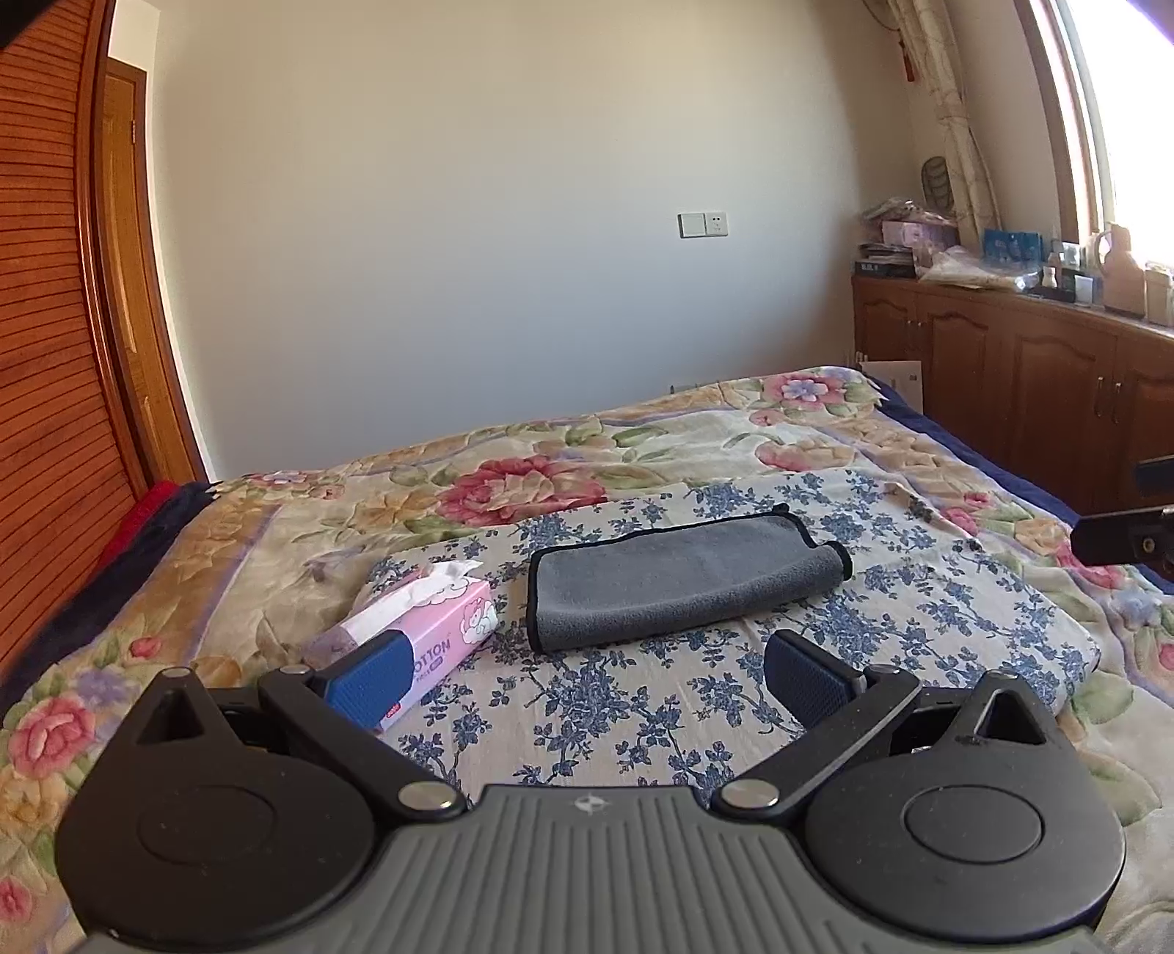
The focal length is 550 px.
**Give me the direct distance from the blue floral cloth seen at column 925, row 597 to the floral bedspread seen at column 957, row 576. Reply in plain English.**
Straight-line distance, the blue floral cloth seen at column 925, row 597 to the floral bedspread seen at column 957, row 576: 2.2 in.

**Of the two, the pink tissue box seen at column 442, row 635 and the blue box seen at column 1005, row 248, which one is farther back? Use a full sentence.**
Of the pink tissue box seen at column 442, row 635 and the blue box seen at column 1005, row 248, the one farther from the camera is the blue box.

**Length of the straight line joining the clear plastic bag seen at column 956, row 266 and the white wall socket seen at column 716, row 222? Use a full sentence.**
The actual distance between the clear plastic bag seen at column 956, row 266 and the white wall socket seen at column 716, row 222 is close to 31.7 in.

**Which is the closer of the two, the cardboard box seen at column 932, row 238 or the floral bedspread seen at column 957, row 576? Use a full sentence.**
In the comparison between the cardboard box seen at column 932, row 238 and the floral bedspread seen at column 957, row 576, the closer to the camera is the floral bedspread.

